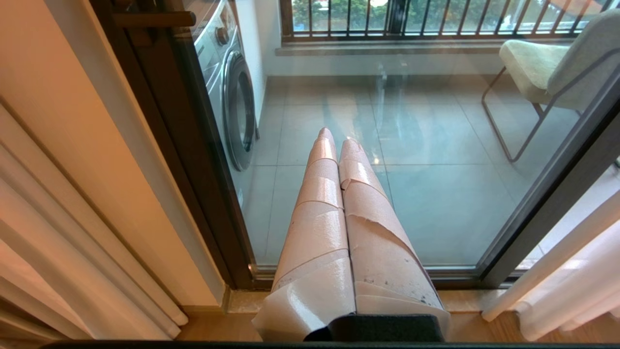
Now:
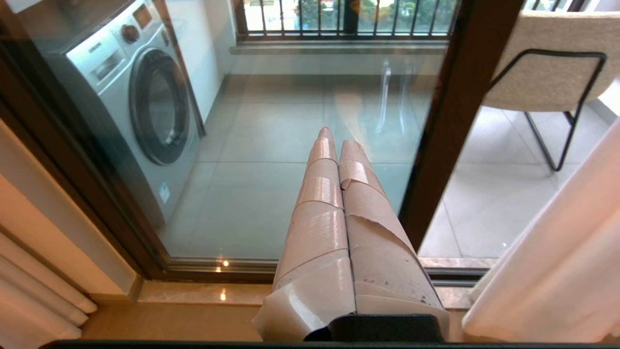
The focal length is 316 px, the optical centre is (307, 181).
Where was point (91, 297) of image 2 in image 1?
[184, 309]
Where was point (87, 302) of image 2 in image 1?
[181, 315]
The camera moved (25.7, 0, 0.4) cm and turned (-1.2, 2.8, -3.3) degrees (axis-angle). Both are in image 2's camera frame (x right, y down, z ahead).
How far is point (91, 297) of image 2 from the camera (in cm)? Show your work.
Same point in image 1: (184, 309)
Lens distortion: small
Corrected for the turn = (184, 309) rotated by (1.2, -2.8, 3.3) degrees = (160, 296)
Shift in x = 160 − 91 = 69 px
Pixels from centre = 160 − 307 = -147 px
Depth = (focal length × move right − pixels from centre × move ahead) / shift = (316 × 25.7 − (-147) × 0.4) / 69 = (8121.2 − (-58.8)) / 69 = 8180 / 69 = 118.6 cm
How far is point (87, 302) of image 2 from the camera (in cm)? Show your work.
Same point in image 1: (181, 315)
Lens distortion: small
Corrected for the turn = (181, 315) rotated by (1.2, -2.8, 3.3) degrees = (156, 302)
Shift in x = 156 − 87 = 69 px
Pixels from centre = 156 − 307 = -151 px
Depth = (focal length × move right − pixels from centre × move ahead) / shift = (316 × 25.7 − (-151) × 0.4) / 69 = (8121.2 − (-60.4)) / 69 = 8181.6 / 69 = 118.6 cm
